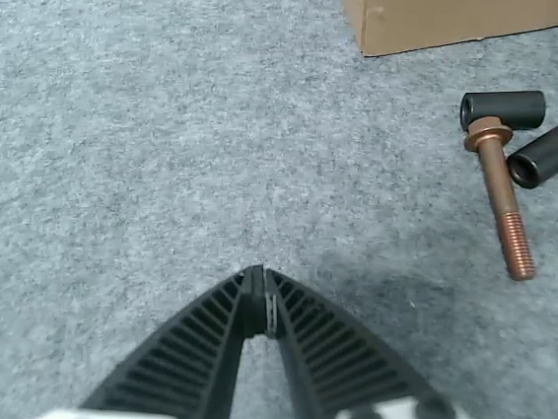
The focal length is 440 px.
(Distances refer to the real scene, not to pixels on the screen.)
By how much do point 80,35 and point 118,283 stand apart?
6.93 inches

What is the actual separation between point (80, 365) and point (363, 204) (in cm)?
13.7

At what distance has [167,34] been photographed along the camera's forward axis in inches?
10.96

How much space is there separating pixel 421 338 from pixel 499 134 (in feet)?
0.326

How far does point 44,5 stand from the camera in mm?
305

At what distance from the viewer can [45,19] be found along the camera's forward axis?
29.8 centimetres

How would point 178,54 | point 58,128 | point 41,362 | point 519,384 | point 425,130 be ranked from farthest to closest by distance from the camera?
1. point 178,54
2. point 58,128
3. point 425,130
4. point 41,362
5. point 519,384

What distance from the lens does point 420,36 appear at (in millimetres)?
242

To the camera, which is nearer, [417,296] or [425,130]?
[417,296]

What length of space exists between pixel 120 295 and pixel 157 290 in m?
0.016

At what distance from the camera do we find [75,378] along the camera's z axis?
18.0 cm

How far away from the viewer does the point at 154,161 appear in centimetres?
22.9

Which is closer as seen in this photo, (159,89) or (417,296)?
(417,296)

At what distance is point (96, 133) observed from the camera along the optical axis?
9.54 inches

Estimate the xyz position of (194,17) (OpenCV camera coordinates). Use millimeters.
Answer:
(-54, -123, 285)

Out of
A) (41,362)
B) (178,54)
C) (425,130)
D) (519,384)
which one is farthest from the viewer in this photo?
(178,54)

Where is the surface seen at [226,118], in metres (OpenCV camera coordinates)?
(-0.028, -0.049, 0.240)

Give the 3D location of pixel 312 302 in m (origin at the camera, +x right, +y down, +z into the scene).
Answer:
(0.008, 0.024, 0.113)

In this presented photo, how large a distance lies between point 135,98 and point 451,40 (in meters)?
0.180

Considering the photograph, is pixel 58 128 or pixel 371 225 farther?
pixel 58 128

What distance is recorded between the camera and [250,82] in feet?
0.825

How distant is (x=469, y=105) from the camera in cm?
20.9

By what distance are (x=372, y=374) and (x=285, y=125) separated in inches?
6.55
